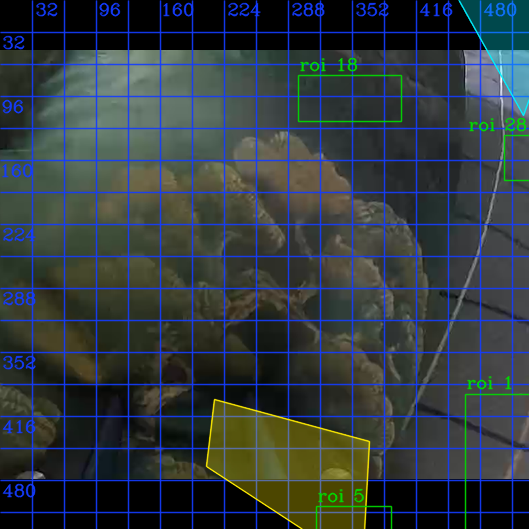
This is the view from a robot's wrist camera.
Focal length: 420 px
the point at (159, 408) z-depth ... 10.4 centimeters
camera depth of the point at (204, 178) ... 10.6 centimeters
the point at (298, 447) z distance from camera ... 8.9 centimeters
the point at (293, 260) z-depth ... 11.2 centimeters
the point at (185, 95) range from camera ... 11.6 centimeters
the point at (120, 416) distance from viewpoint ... 9.9 centimeters
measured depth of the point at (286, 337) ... 11.2 centimeters
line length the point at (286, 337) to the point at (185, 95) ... 7.6 centimeters
